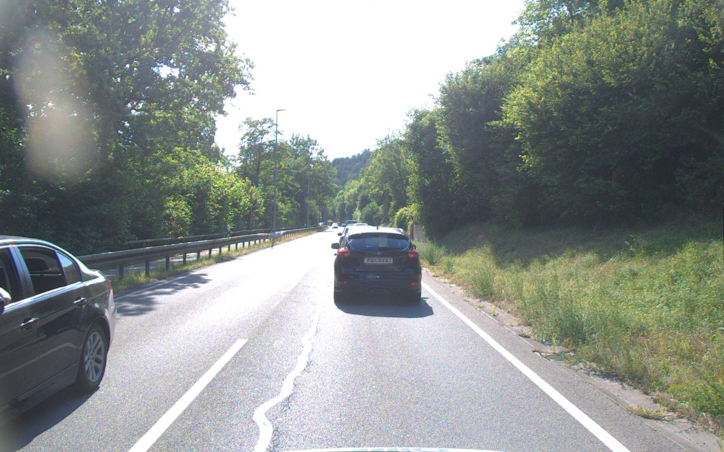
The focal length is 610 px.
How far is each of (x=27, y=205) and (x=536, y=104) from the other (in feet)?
48.4

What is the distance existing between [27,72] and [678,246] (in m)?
14.2

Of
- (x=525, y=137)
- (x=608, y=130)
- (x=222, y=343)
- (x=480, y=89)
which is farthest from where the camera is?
(x=480, y=89)

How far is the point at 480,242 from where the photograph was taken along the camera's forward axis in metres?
24.7

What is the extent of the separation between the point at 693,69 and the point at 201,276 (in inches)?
551

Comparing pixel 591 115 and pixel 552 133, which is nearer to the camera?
pixel 591 115

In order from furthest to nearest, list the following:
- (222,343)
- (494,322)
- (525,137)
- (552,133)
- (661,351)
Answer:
(552,133) > (525,137) > (494,322) > (222,343) > (661,351)

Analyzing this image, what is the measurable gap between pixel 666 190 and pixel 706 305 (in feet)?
26.5

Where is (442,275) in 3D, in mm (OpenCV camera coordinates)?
(2238, 1528, 18154)

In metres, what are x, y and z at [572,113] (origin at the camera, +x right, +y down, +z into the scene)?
(5.73, -2.89, 17.01)

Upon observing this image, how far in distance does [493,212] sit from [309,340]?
2177 cm

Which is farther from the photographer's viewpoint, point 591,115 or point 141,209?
point 141,209

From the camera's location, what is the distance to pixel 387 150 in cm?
7380

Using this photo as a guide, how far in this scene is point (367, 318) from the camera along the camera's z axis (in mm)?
9967

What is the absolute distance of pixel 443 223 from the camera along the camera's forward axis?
33.9 meters

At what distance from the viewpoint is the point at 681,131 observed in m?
13.9

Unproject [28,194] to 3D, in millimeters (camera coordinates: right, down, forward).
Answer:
(-9640, -758, 17297)

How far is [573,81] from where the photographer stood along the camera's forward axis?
17.0 metres

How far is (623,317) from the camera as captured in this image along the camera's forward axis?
823 centimetres

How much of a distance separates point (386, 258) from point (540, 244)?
320 inches

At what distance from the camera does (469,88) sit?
2403 cm

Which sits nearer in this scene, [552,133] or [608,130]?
[608,130]

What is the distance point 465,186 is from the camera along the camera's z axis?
33.9m
